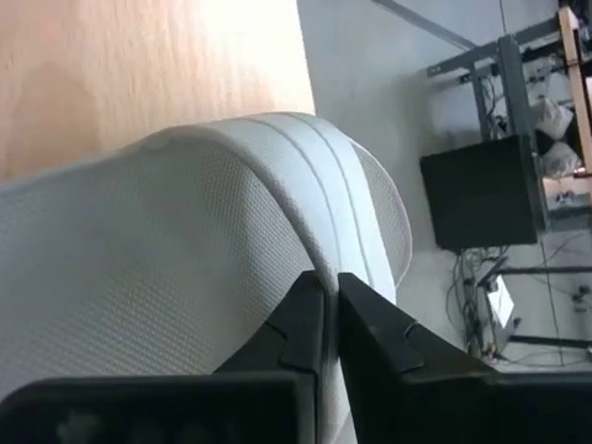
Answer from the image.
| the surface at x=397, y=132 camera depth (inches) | 89 |
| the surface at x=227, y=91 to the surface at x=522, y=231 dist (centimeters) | 228 |
